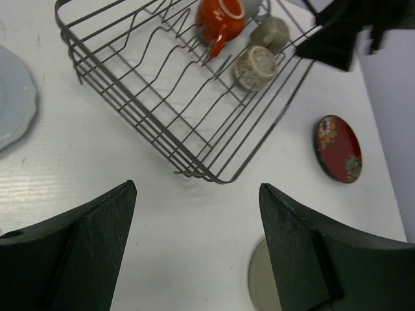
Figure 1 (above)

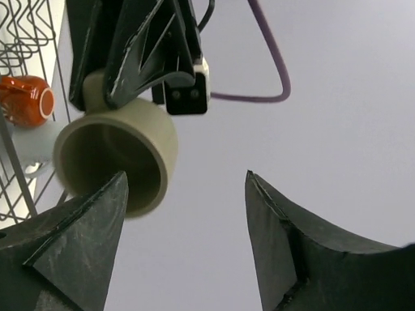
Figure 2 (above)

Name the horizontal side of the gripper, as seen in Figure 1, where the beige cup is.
Right
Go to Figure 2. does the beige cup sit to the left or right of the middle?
Left
